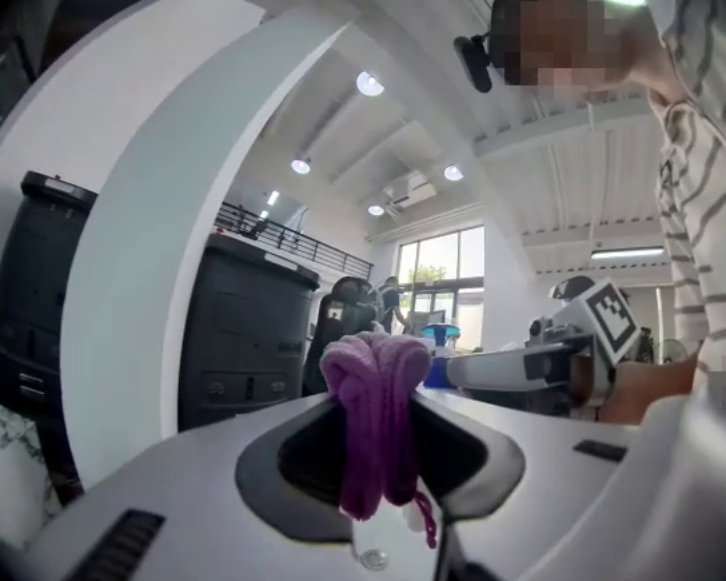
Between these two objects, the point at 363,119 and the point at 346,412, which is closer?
the point at 346,412

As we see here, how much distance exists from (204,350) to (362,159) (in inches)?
247.26

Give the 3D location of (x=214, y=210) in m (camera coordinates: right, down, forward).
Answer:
(-0.384, -0.206, 0.437)

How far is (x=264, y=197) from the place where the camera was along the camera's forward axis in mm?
5504

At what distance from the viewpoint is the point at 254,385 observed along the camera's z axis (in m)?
0.633

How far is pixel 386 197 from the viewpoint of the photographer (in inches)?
251.53

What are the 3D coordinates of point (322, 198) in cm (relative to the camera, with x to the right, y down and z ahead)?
(-139.2, -312.1, 645.4)

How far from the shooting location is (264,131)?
476.5 centimetres

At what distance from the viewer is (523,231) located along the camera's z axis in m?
2.582

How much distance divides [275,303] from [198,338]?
287 mm

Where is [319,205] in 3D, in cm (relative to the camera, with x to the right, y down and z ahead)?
(-146.6, -286.8, 643.3)

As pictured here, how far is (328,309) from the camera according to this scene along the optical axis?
1192 millimetres

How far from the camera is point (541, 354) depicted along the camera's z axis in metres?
0.114

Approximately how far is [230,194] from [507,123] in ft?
21.048

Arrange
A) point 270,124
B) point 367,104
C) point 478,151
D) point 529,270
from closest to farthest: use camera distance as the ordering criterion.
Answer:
point 478,151
point 529,270
point 367,104
point 270,124

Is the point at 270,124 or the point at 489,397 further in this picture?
the point at 270,124

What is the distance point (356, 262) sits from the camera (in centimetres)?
764.8

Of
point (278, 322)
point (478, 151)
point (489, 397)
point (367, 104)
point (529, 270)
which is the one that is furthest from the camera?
point (367, 104)

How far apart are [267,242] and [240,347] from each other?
19.806 ft

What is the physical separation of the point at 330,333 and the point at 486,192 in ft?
6.801

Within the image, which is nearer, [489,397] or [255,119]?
[489,397]

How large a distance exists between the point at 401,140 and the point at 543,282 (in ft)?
16.219

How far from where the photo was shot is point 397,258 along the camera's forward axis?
286.82 inches
